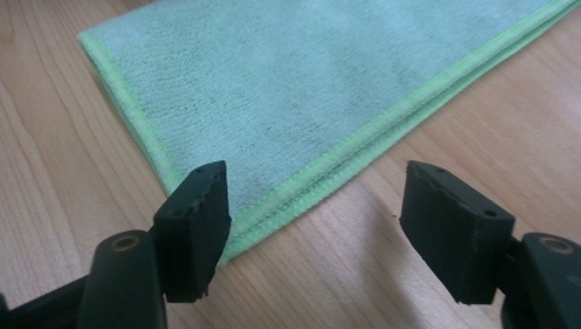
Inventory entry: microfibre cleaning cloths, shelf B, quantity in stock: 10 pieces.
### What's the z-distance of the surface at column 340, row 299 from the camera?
Around 10.5 centimeters.

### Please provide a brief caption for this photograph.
A folded blue-green cloth lies on a wood-grain surface in front of a gripper with two dark fingers.

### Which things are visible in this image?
A folded cloth, a wood-grain surface and two dark gripper fingers are visible.

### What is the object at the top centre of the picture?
A folded blue-green cloth

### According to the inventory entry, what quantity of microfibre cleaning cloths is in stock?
10 pieces

